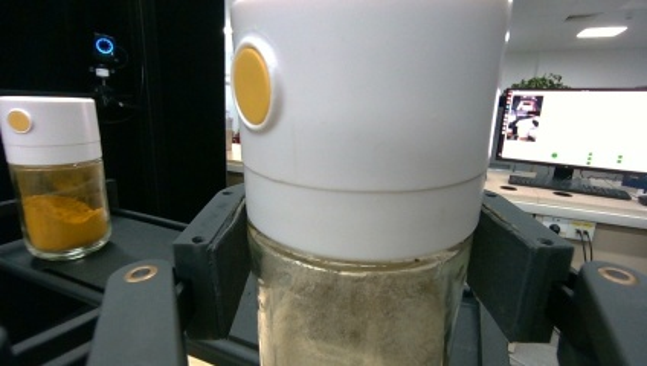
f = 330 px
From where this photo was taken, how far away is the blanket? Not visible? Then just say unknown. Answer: unknown
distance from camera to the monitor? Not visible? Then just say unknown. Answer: 137.8cm
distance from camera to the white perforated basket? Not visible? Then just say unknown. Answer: unknown
